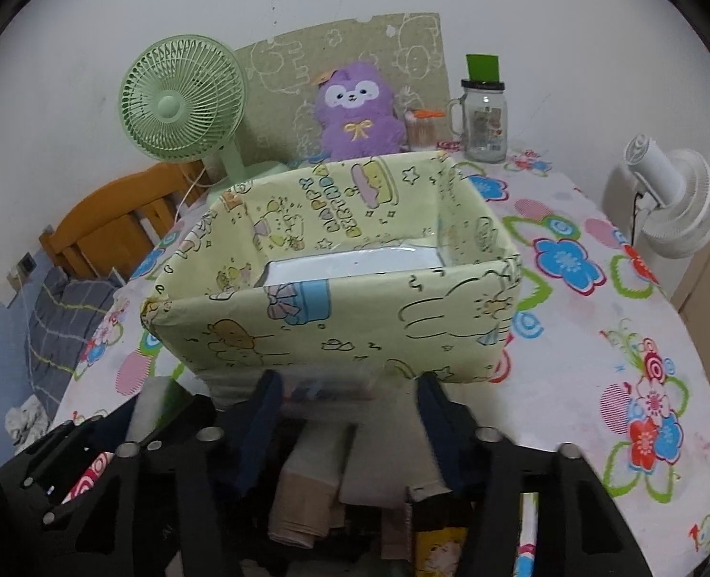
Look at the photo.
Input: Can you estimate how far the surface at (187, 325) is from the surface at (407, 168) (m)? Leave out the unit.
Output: 0.194
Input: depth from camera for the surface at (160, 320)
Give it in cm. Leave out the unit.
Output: 12.5
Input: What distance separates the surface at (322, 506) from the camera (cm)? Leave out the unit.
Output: 10.4
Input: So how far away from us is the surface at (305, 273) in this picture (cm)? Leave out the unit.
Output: 26.8
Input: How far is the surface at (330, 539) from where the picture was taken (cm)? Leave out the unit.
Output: 9.8
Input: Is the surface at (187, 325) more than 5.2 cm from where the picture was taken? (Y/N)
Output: Y
